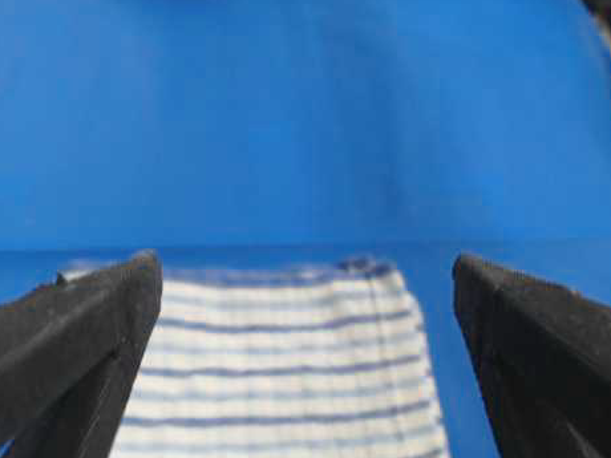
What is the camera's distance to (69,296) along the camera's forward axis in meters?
0.131

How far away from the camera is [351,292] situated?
0.436 meters

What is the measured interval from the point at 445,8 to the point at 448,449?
1.218ft

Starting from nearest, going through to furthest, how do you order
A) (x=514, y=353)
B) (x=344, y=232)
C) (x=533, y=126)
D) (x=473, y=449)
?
(x=514, y=353), (x=473, y=449), (x=344, y=232), (x=533, y=126)

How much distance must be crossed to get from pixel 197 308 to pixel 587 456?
310 millimetres

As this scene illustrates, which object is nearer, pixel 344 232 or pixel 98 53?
pixel 344 232

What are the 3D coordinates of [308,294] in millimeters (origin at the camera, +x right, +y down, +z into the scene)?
(2, 34, 438)

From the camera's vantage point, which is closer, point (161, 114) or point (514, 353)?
point (514, 353)

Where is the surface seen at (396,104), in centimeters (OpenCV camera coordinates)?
(6.0, -8.3, 56.1)

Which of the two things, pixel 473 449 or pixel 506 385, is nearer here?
pixel 506 385

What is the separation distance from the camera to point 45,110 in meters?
0.530

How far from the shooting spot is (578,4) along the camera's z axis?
2.159ft

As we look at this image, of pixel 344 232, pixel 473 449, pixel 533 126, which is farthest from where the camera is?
pixel 533 126

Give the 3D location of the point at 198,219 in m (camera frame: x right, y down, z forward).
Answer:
(-0.061, -0.005, 0.478)

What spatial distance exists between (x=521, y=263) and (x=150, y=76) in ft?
0.883

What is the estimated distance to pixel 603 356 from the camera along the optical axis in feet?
0.339

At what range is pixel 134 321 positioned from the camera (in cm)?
14.8

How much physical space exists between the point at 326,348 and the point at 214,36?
0.903 ft

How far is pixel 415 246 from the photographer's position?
1.563 feet

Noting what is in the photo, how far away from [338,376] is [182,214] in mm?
137

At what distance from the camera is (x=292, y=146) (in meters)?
0.525

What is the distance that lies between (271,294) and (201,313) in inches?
1.51

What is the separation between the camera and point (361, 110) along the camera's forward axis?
55.4 cm
